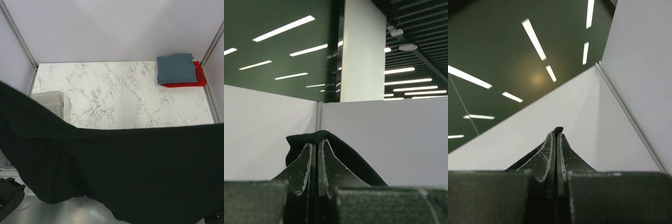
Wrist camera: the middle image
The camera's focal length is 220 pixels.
### From the camera, how far is the point at (247, 92)?
A) 10.8 inches B) 18.0 inches C) 29.9 inches
C

### Measure how far the black t-shirt at (305, 141) and the point at (254, 70) are from each other.
A) 357.1 inches B) 33.9 inches C) 162.9 inches D) 74.4 inches
B

### Figure out whether the point at (380, 18) or the black t-shirt at (305, 141) is nearer the camera.
A) the black t-shirt at (305, 141) B) the point at (380, 18)
A

### What is the true 3D distance from the point at (244, 113) to the point at (247, 92)?
A) 1.4 inches B) 3.0 inches C) 6.3 inches
B

### Give me the depth of the point at (254, 70).
A) 162.4 inches B) 35.8 inches C) 76.3 inches D) 16.8 inches
B

